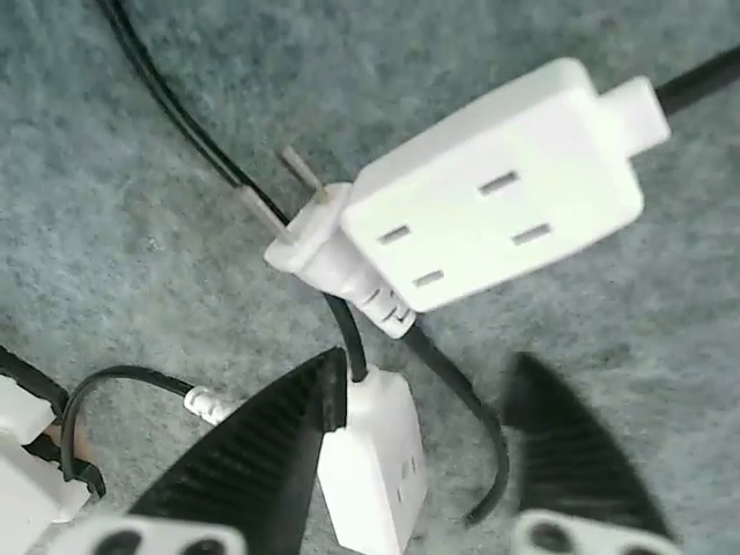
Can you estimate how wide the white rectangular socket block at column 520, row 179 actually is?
34 millimeters.
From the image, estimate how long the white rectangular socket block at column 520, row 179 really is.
58 millimeters.
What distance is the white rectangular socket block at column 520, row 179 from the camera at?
91 millimeters.
